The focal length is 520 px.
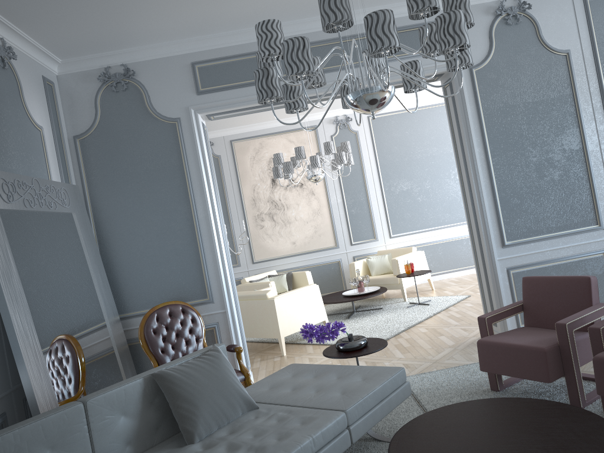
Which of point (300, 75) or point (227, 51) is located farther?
point (227, 51)

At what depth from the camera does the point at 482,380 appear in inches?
133

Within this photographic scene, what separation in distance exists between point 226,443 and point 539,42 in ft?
12.2

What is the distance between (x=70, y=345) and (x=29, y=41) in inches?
79.1

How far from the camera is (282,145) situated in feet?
25.2

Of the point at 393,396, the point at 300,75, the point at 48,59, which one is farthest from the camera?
the point at 48,59

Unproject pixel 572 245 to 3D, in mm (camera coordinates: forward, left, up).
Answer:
(4107, -2124, -222)

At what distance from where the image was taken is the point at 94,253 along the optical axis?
3791mm

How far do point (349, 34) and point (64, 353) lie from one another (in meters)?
3.00

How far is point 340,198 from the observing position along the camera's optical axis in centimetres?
771

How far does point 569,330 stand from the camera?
8.92ft

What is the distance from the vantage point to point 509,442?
2.04 metres

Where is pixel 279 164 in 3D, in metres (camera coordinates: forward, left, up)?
(6.08, 0.26, 0.61)

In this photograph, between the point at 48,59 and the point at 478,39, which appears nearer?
the point at 48,59

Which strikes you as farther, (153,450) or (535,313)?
(535,313)

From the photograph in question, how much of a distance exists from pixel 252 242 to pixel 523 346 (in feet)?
17.1

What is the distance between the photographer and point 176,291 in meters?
4.00

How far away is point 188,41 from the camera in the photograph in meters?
3.97

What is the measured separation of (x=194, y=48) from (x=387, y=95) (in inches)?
88.3

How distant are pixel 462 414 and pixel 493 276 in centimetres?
195

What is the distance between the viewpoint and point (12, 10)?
3051 mm

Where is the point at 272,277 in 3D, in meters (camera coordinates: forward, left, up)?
(7.12, 0.41, -0.82)

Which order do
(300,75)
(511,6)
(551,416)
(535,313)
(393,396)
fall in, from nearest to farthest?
(300,75)
(551,416)
(393,396)
(535,313)
(511,6)
